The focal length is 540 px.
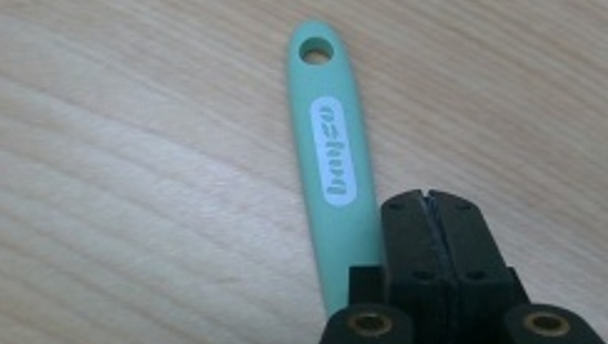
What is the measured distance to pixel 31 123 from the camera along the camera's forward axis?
5.02 inches

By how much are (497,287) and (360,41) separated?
7.5 centimetres

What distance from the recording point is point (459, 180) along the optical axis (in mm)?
117

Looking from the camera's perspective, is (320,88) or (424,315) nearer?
(424,315)

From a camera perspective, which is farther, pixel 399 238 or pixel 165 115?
pixel 165 115

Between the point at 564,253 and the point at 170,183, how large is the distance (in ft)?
0.28

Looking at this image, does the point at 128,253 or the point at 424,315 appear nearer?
the point at 424,315

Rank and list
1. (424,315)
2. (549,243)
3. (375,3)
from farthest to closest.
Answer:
(375,3) → (549,243) → (424,315)

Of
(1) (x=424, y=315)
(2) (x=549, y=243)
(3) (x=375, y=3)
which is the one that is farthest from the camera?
(3) (x=375, y=3)

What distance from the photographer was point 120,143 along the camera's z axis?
0.12 metres

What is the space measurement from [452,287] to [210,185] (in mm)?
62

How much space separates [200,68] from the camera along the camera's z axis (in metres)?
0.13

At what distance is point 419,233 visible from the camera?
0.09m

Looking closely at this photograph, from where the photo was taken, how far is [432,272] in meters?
0.08

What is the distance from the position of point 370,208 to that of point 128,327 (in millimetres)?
54

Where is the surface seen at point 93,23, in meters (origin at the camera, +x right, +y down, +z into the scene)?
(-0.048, -0.034, 0.135)

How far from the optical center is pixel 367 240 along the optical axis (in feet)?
0.31

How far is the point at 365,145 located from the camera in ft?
0.39

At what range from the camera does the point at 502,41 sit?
0.13 metres

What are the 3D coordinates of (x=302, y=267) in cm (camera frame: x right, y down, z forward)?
(0.0, 2.0, 11.3)

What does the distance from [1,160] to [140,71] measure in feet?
0.11

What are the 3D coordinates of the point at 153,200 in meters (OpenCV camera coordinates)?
(-0.031, 0.006, 0.120)

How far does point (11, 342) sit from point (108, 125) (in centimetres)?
4.8
